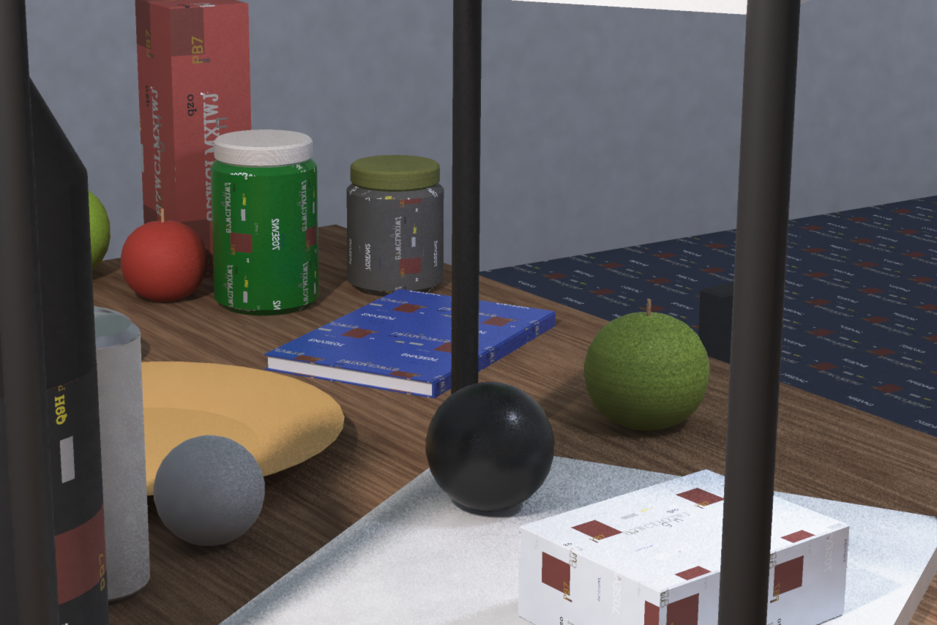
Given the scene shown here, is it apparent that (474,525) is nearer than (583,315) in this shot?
Yes

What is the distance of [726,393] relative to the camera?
1242 mm

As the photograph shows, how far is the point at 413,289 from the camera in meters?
1.454

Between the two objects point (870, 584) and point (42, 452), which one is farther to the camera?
point (870, 584)

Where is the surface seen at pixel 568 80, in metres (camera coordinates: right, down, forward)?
(0.250, -0.581, 4.837)

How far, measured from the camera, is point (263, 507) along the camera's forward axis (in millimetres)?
1046

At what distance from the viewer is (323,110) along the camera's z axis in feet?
14.613

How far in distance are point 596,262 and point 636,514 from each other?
13.290 ft

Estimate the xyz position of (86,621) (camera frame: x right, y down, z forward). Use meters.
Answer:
(-0.156, 0.126, 0.786)

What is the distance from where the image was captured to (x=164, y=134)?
148.3cm

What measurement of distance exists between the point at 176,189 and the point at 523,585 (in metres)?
0.690

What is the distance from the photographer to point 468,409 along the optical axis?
975 millimetres

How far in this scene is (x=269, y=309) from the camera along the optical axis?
1399 millimetres

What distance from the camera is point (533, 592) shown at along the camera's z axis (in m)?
0.867

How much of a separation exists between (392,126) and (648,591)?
3.817 m

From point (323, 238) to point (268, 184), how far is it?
0.264m

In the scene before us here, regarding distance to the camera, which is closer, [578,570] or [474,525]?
[578,570]
